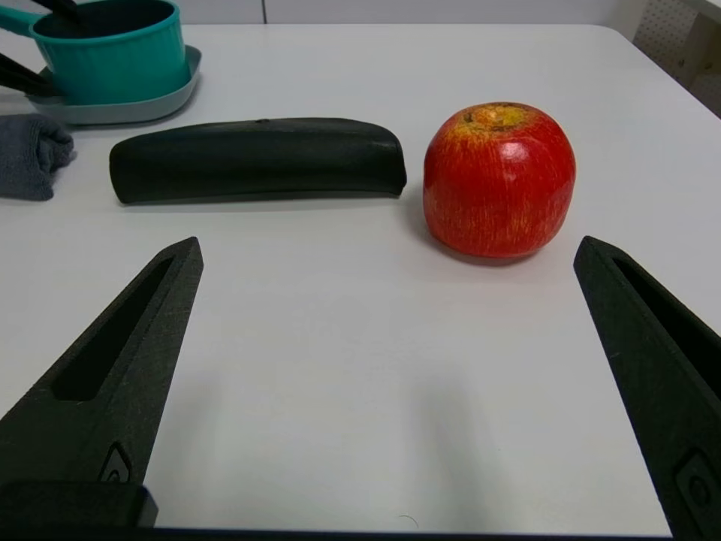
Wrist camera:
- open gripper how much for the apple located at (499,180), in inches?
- 2.9 inches.
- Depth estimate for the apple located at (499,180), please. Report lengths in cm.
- 23.0 centimetres.
